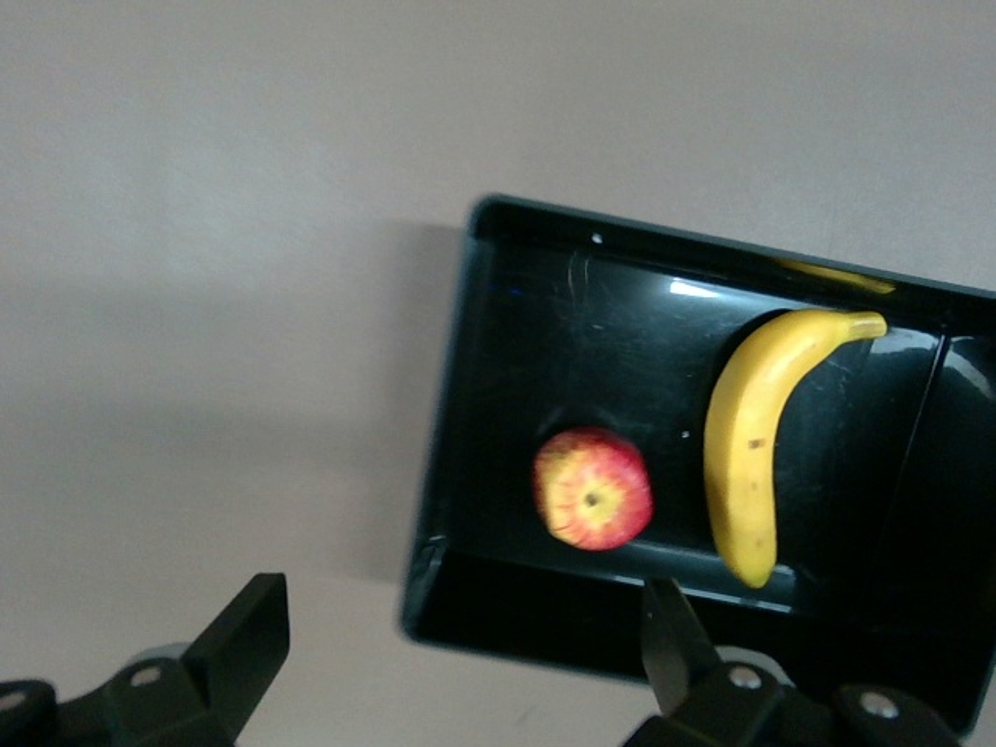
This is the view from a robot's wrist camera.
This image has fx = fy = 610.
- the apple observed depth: 35 cm
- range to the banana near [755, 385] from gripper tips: 26 cm
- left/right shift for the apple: Right: 6 cm
